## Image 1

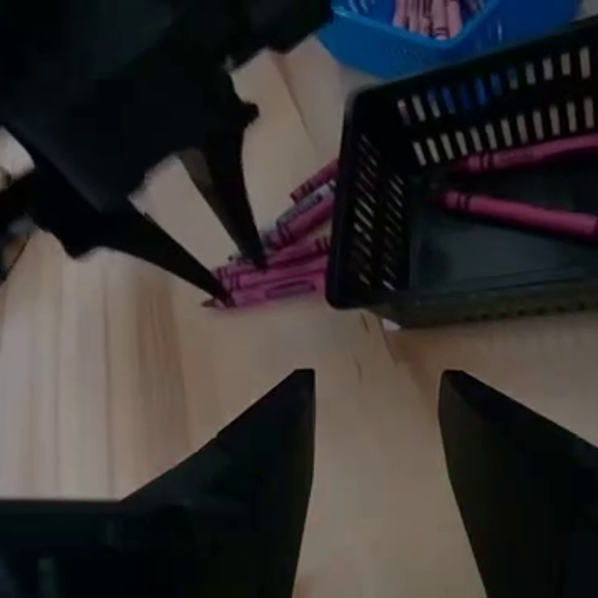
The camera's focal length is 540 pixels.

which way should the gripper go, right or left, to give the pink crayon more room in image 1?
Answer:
Left
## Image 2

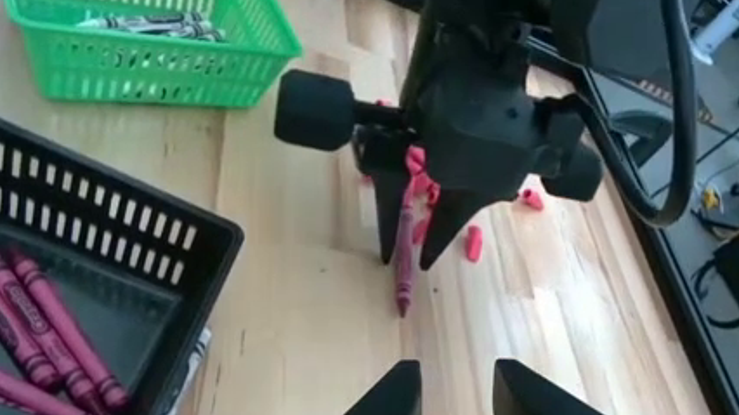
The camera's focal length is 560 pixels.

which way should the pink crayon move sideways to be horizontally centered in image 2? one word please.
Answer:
Right
